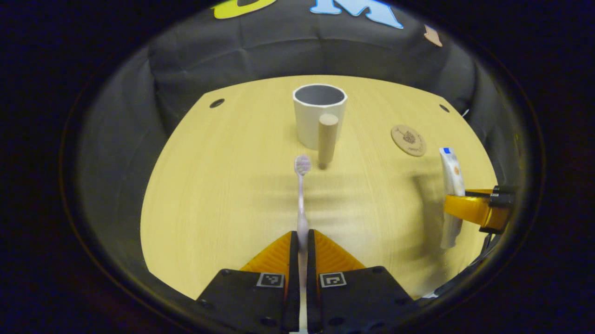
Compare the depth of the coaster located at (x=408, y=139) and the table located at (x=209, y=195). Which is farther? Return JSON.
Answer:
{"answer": "coaster"}
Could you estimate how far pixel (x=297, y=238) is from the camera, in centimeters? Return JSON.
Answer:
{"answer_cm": 12.8}
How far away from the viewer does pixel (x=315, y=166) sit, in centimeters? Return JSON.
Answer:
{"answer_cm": 23.3}
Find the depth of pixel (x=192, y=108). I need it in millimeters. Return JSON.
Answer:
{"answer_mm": 421}
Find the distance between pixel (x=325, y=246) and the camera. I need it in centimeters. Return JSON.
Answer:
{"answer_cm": 11.0}
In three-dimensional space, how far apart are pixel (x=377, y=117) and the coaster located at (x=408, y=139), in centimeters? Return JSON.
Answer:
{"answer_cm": 9.5}
